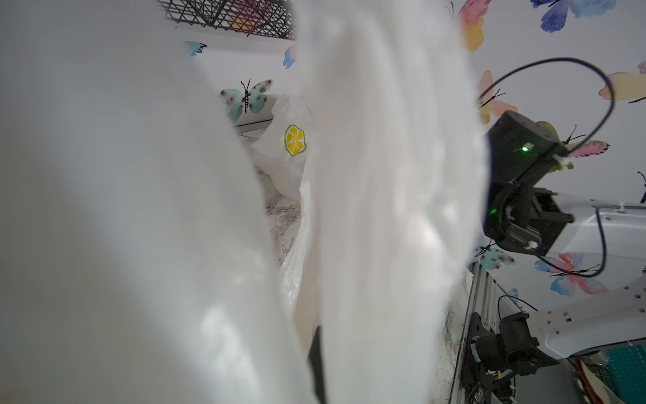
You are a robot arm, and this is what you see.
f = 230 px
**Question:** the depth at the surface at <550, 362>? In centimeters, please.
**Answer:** Somewhere near 40.2 cm.

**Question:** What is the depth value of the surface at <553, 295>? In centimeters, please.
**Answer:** 67.0 cm, roughly.

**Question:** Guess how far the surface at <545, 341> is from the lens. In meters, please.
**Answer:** The depth is 0.395 m.

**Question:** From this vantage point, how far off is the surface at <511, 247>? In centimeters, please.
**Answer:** Approximately 25.6 cm.

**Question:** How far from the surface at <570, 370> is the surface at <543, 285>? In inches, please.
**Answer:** My estimate is 9.4 in.

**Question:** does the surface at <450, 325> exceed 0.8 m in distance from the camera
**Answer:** No.

